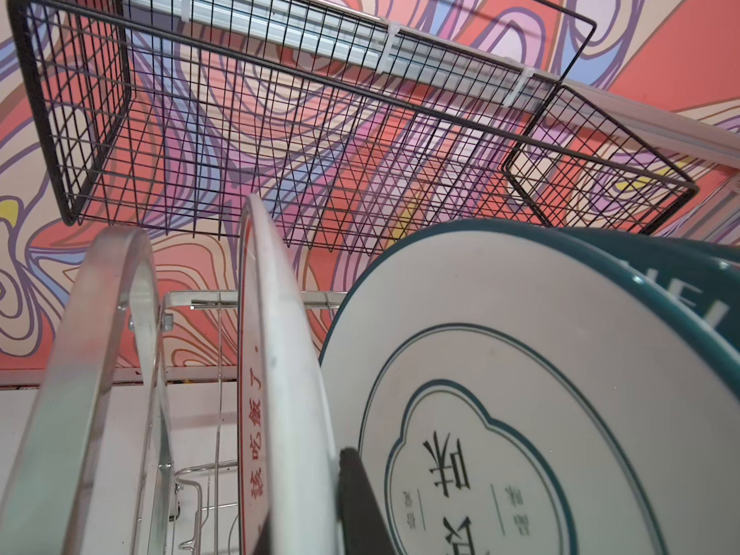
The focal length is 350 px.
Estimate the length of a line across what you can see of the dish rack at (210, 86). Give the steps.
Actual size ≈ 25.7 cm
Edge pixels: (352, 10), (352, 251)
Size in pixels = 251 - 10 = 241 px
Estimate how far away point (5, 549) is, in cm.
6.1
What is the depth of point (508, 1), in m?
0.320
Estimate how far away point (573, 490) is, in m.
0.105
